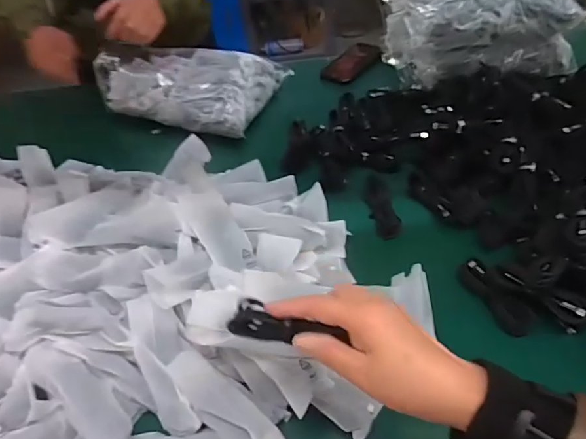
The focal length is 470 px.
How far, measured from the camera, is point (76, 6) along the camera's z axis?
1063 mm

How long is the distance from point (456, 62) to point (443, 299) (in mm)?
443

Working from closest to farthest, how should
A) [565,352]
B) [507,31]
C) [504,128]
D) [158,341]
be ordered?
[158,341] < [565,352] < [504,128] < [507,31]

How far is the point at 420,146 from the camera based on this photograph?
0.745 meters

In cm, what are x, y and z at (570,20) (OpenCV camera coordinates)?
(46.1, -32.5, 78.6)

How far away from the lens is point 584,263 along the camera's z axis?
19.49 inches

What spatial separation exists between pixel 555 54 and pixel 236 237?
0.666 metres

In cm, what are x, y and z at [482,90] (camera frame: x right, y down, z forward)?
(30.5, -20.2, 75.6)

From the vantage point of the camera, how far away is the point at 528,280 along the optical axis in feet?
1.699

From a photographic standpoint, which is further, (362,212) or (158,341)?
(362,212)

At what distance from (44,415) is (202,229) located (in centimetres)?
25.8

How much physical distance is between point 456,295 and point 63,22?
3.265ft

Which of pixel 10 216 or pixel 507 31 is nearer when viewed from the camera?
pixel 10 216

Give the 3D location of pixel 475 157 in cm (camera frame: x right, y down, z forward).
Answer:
(27.0, -8.8, 68.8)

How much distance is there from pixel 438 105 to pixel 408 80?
0.111 meters

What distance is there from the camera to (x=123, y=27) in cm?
84.5

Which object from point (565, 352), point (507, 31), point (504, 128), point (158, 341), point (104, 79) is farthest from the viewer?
point (104, 79)

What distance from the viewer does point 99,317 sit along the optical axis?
0.495m

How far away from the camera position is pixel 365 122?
84.2cm

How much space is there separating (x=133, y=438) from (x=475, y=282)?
0.429m

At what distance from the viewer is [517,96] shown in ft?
2.375

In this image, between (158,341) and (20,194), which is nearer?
(158,341)

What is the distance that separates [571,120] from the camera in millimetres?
665
